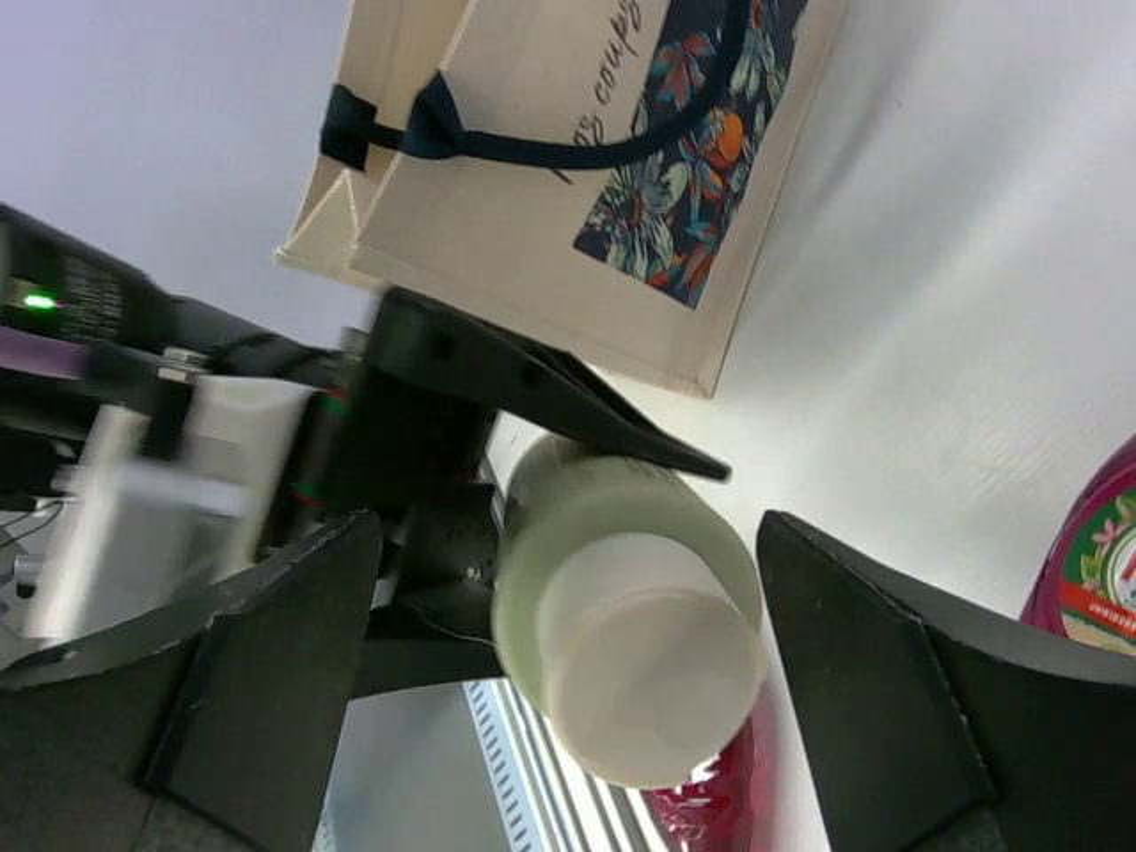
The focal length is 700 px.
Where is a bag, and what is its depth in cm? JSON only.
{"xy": [606, 240], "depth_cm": 38.0}
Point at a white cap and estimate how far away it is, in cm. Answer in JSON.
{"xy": [648, 648], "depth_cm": 14.2}
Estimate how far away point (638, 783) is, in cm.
15.0
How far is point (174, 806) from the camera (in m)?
0.073
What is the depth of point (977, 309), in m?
0.348
